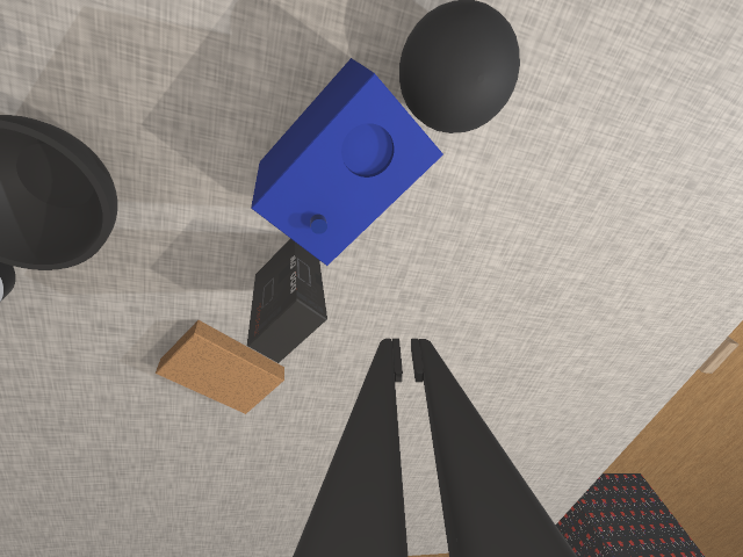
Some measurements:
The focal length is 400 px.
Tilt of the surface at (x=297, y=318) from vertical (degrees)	90
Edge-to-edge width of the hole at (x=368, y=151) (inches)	1.0
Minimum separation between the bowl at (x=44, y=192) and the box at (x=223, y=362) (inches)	3.7
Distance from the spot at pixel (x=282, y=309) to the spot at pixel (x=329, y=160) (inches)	3.6
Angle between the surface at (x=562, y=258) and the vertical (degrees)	90
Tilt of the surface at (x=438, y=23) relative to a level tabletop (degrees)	64
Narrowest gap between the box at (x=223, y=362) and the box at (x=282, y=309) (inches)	2.5
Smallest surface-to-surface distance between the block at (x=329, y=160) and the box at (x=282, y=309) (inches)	1.0
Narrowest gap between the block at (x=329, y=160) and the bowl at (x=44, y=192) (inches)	3.2
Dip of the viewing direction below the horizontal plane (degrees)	56
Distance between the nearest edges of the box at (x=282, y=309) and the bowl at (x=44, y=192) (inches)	3.7
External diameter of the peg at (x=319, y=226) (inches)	0.3
